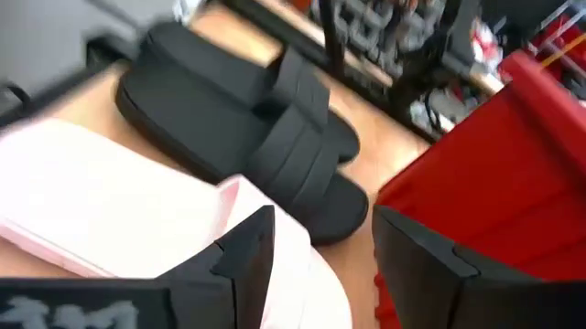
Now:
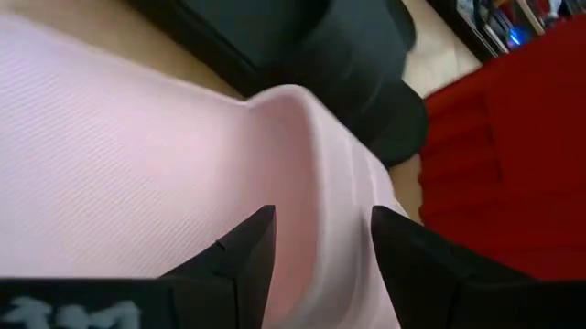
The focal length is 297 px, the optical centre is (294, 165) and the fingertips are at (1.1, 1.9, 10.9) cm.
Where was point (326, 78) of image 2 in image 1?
[269, 178]
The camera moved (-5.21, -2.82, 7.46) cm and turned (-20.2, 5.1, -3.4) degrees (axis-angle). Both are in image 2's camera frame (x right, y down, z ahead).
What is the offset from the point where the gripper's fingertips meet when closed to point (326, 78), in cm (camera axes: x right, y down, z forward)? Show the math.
Same point in image 1: (269, 178)
Lens distortion: small
Without the rotation = (269, 178) rotated by (20.2, -5.1, 3.4) degrees = (242, 67)
Shift in x = 242 - 326 = -84 px
Pixels from centre = 242 - 294 = -52 px
Depth = (focal length · move right - pixels from centre · move ahead) / shift = (297 · (-5.21) - (-52) · 7.46) / (-84) = (-1547.37 - (-387.92)) / (-84) = -1159.45 / (-84) = 13.8 cm
Right of the camera = (x - centre x) · depth / focal length = (326 - 294) · 13.8 / 297 = 1.5 cm
Down from the camera = (y - centre y) · depth / focal length = (78 - 165) · 13.8 / 297 = -4.0 cm
Offset = (right, down, depth) - fingertips = (1.5, -4.0, 13.8) - (1.1, 1.9, 10.9) = (0.4, -5.9, 2.9) cm
If I closed now, would that point be between the fingertips? no
